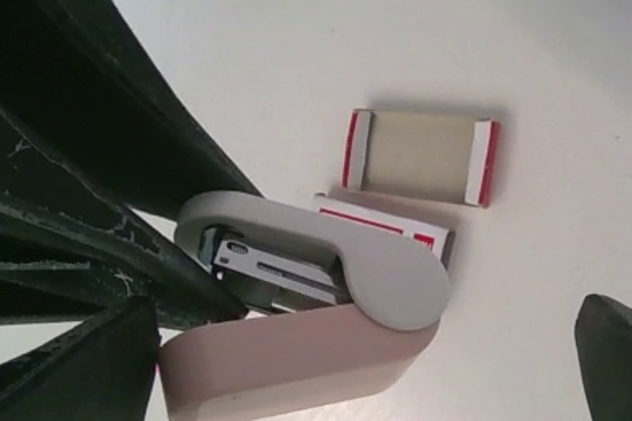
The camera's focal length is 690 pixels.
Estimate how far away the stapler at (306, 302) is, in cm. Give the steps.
Physical size ≈ 4.5 cm
Opposite edges: (293, 410), (318, 214)
Size in pixels = √((318 - 293)² + (410 - 214)²) = 198 px
Distance = focal length × physical size / size in pixels = 690 × 4.5 / 198 = 15.7 cm
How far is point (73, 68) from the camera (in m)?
0.135
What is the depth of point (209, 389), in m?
0.137
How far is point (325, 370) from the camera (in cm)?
14.5
